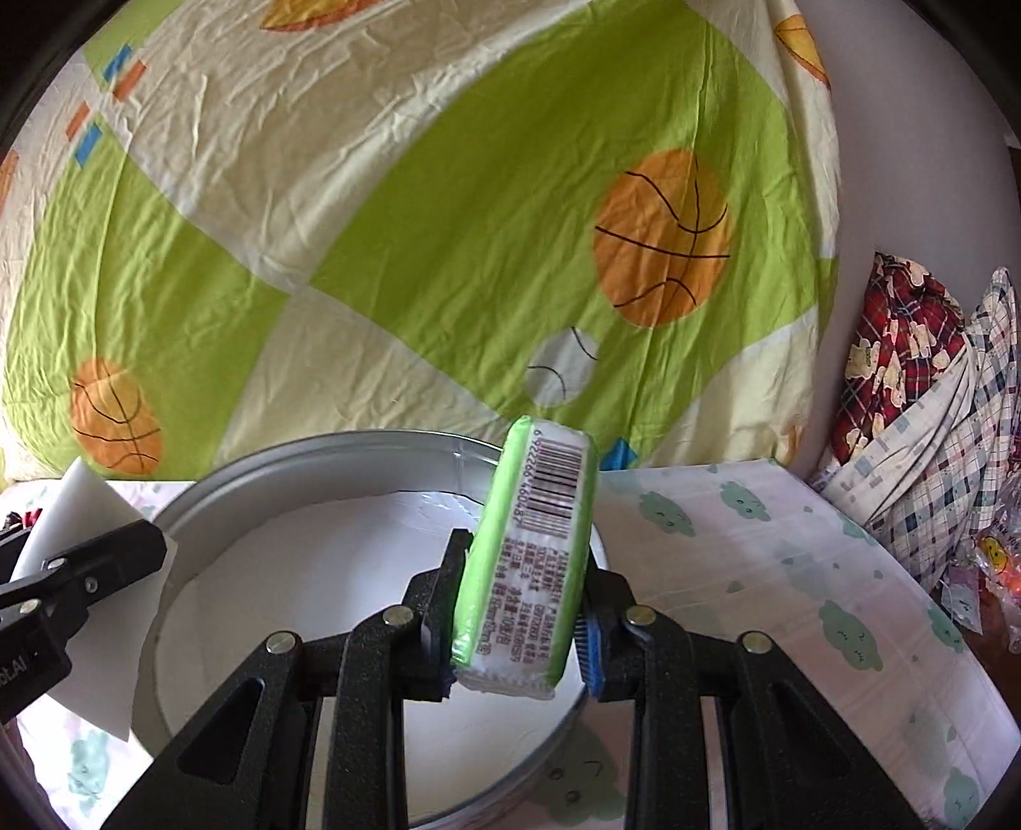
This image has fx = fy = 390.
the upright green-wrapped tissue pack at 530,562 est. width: 0.027 m
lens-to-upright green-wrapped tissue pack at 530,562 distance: 0.084 m
